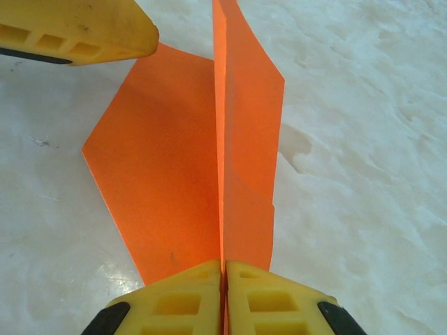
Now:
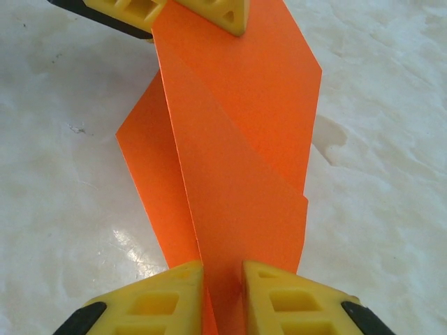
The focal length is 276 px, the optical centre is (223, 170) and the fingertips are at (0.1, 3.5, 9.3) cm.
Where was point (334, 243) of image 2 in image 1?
[302, 248]
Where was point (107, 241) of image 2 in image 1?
[76, 258]
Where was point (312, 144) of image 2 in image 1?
[280, 152]
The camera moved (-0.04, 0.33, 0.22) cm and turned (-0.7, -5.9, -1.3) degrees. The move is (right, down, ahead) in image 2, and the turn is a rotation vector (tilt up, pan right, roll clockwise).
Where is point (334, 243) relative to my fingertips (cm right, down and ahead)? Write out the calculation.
In image 1: (302, 248)
Lens distortion: small
Without the rotation = (302, 248) rotated by (0.7, 5.9, 1.3) degrees = (332, 249)
Disparity in y = 249 - 243 = 6 px, too small to triangulate
Depth: about 12.6 cm
Right of the camera = (x - centre x) * depth / focal length = (334 - 223) * 12.6 / 276 = 5.1 cm
Down from the camera = (y - centre y) * depth / focal length = (243 - 170) * 12.6 / 276 = 3.3 cm
From the fingertips = (right, down, depth) - fingertips = (5.1, 3.3, 12.6) - (0.1, 3.5, 9.3) = (5.0, -0.2, 3.3) cm
If I closed now, would that point be between the fingertips? no
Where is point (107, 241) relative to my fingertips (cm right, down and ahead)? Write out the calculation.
In image 1: (76, 258)
Lens distortion: small
Without the rotation = (76, 258) rotated by (0.7, 5.9, 1.3) degrees = (109, 247)
Disparity in y = 247 - 241 = 6 px, too small to triangulate
Depth: about 11.4 cm
Right of the camera = (x - centre x) * depth / focal length = (107 - 223) * 11.4 / 276 = -4.8 cm
Down from the camera = (y - centre y) * depth / focal length = (241 - 170) * 11.4 / 276 = 2.9 cm
From the fingertips = (right, down, depth) - fingertips = (-4.8, 2.9, 11.4) - (0.1, 3.5, 9.3) = (-4.9, -0.6, 2.1) cm
If I closed now, would that point be between the fingertips? no
